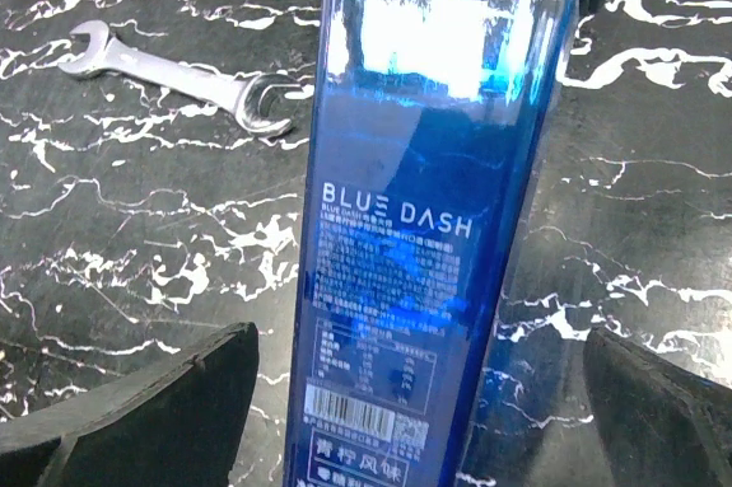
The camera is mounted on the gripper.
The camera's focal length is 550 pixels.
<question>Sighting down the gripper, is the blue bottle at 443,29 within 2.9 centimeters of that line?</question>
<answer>No</answer>
